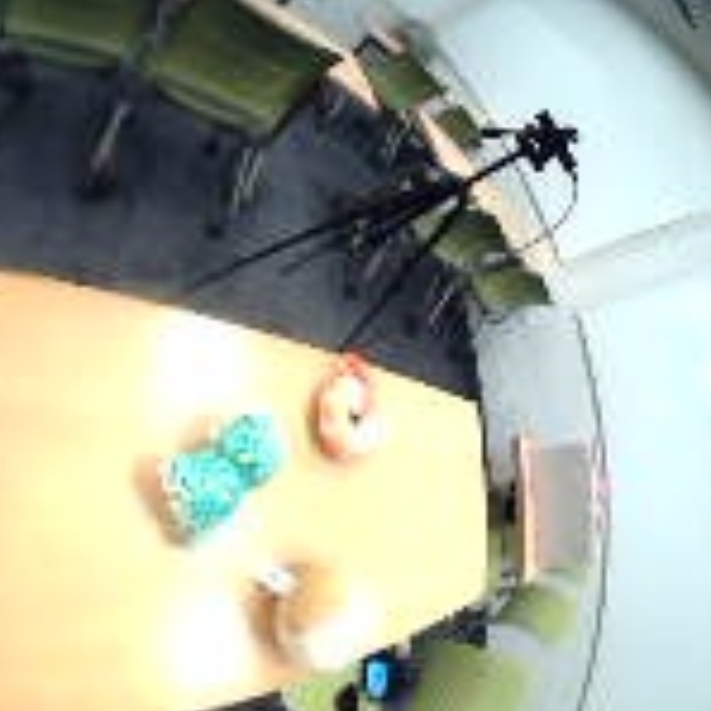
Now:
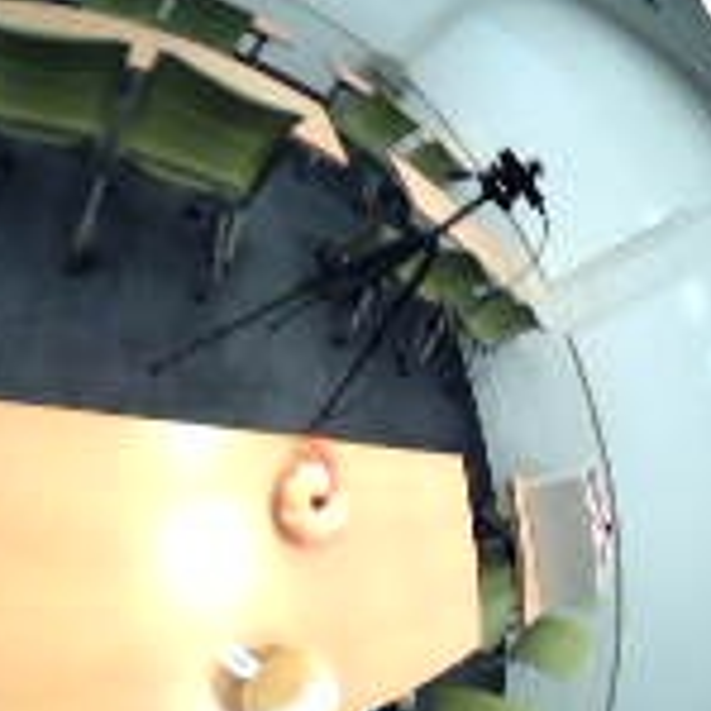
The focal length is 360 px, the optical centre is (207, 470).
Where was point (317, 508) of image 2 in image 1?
[354, 423]
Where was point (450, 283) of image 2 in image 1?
[465, 246]
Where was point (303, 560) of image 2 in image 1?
[339, 476]
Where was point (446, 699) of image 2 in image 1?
[440, 651]
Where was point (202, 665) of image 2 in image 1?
[233, 579]
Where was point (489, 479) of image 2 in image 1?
[486, 447]
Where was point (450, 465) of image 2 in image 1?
[468, 410]
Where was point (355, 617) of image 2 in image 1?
[380, 545]
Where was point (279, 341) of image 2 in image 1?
[290, 285]
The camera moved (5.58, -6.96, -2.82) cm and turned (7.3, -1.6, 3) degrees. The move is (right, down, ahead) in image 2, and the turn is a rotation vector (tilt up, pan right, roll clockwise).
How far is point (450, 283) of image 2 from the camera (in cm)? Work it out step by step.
Match in image 1: (465, 246)
Lens distortion: too large to triangulate
Depth by eye: about 151.6 cm
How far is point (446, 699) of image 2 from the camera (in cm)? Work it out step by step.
Match in image 1: (440, 651)
Lens distortion: too large to triangulate
Depth by eye: about 88.5 cm
